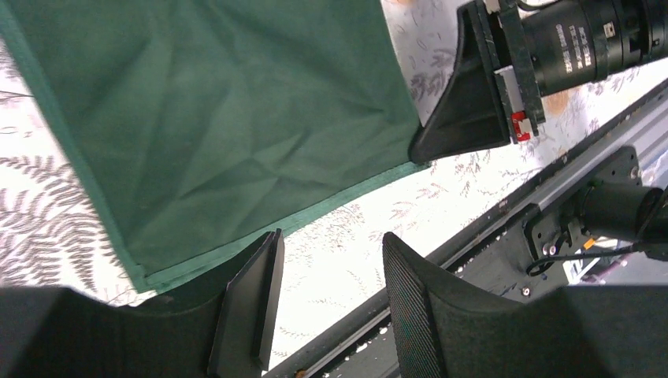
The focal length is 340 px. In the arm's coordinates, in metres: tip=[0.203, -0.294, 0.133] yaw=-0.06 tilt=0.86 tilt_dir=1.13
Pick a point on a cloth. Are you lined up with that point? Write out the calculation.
Cloth: pixel (423, 208)
Where the gripper would land, going straight down: (268, 203)
Error right in the picture ≈ 0.145 m
Error up in the picture ≈ -0.011 m
Picture right, in the arm's axes = (cos(yaw), sin(yaw)) = (cos(-0.06), sin(-0.06)) = (0.998, -0.060)
Picture up, in the arm's axes = (-sin(yaw), cos(yaw)) = (0.060, 0.998)
Move = error right × picture right + error up × picture up = 0.145 × (0.998, -0.060) + (-0.011) × (0.060, 0.998) = (0.144, -0.020) m
Goal = tip + move = (0.203, -0.294) + (0.144, -0.020) = (0.347, -0.314) m
Length of the move = √(0.144² + (-0.020)²) = 0.145 m
Lined up (within 0.02 m)? 0.145 ≥ 0.02, so no
